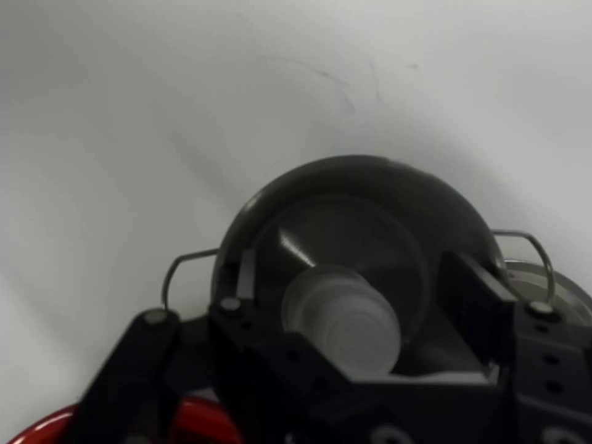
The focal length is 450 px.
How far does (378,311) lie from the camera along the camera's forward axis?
14.3 centimetres

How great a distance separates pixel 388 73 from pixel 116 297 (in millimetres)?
177

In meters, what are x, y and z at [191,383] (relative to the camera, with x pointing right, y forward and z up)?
(-0.027, 0.113, -0.041)

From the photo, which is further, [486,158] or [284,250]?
[486,158]

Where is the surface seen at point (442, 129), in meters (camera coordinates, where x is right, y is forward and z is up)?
(0.072, 0.231, 0.046)

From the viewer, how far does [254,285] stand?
136 mm

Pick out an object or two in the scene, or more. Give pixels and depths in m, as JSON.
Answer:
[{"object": "pot", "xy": [357, 161], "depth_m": 0.168}, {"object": "white salt shaker", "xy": [357, 337], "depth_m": 0.139}]

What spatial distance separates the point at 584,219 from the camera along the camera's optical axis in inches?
9.06

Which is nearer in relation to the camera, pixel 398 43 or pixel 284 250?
pixel 284 250

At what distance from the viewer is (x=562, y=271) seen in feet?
0.748

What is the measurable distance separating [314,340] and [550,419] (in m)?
0.071

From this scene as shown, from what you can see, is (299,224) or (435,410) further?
(299,224)

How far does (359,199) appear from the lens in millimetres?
180

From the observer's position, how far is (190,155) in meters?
0.226

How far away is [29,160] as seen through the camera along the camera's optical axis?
0.225m

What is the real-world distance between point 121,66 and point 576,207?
0.239 meters

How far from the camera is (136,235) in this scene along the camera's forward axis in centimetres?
22.3

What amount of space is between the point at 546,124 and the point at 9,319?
0.284 meters
